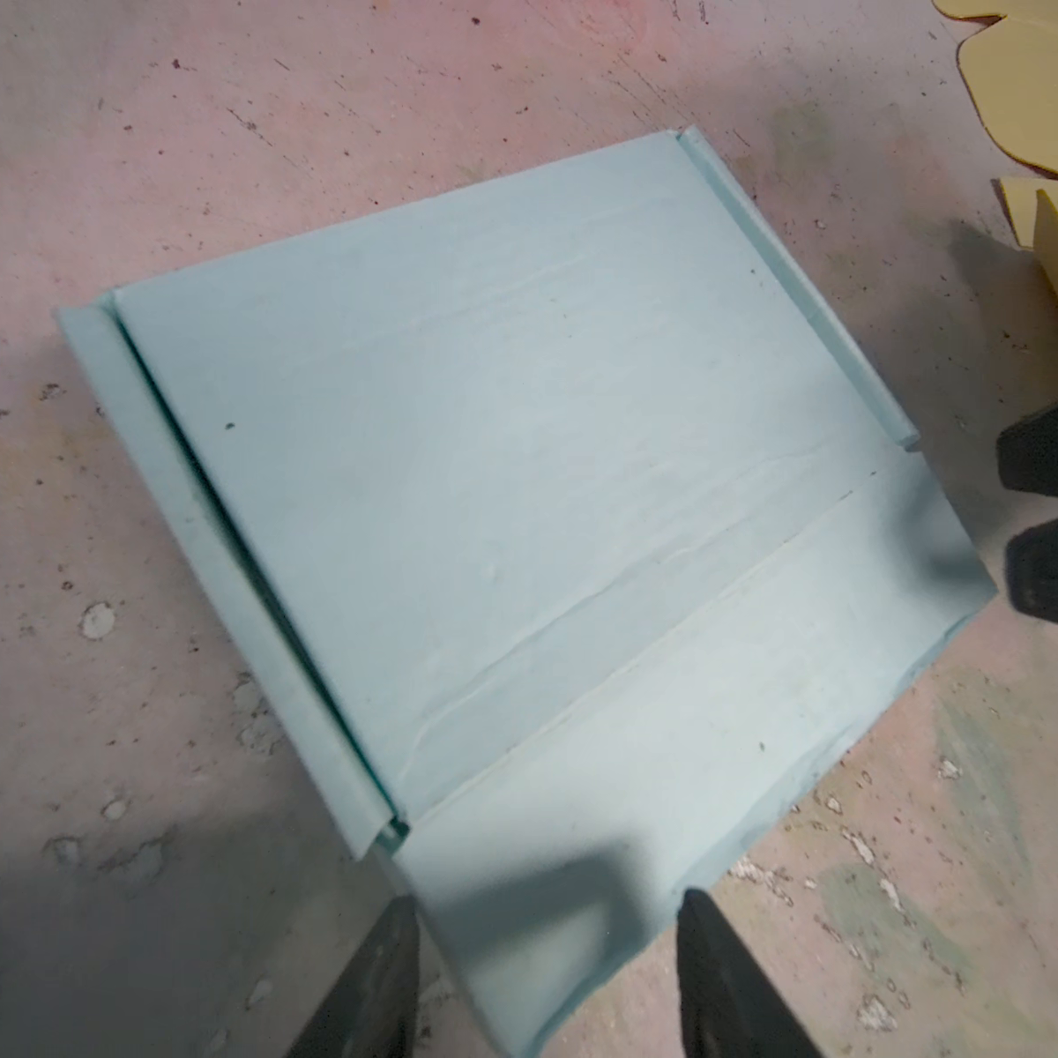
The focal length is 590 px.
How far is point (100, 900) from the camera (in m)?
0.11
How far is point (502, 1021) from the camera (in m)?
0.09
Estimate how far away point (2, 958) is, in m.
0.11
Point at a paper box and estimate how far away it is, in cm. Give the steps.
Location: (499, 477)
Opposite edges: (391, 210), (749, 847)
Size in the image = sqrt((749 - 391)**2 + (847 - 210)**2) = 731 px
True size ~ 14.5 cm
Depth = focal length * true size / size in the image = 590 * 14.5 / 731 = 11.7 cm
